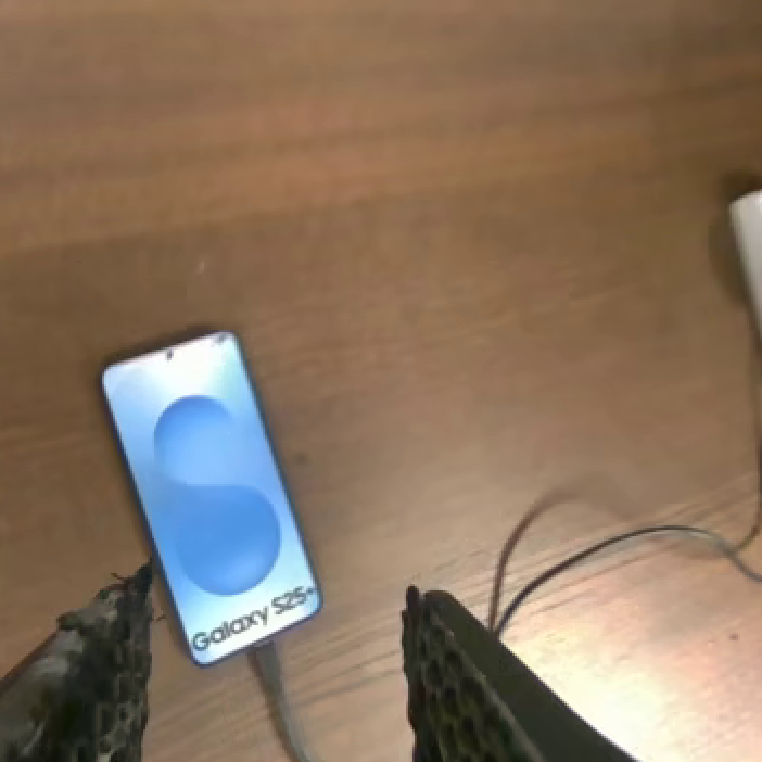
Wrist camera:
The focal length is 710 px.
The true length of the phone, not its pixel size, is 15.7 cm.
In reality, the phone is 7.2 cm wide.
